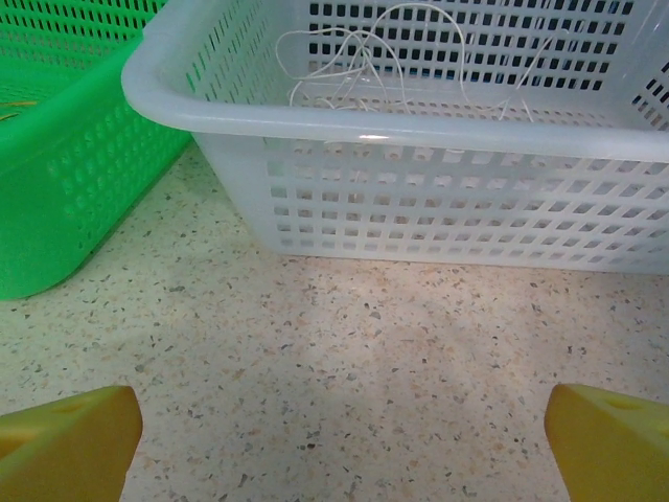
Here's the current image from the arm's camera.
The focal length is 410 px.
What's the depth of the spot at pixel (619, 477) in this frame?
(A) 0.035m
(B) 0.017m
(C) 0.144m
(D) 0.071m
D
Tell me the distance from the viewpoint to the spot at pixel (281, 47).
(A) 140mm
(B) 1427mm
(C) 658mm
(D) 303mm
D
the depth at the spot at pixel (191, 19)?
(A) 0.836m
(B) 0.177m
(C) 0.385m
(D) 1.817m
B
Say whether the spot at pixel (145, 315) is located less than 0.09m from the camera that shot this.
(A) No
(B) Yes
A
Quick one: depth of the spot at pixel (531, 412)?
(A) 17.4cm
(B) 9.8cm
A
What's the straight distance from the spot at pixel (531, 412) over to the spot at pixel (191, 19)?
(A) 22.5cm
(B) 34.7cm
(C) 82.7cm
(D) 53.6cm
A
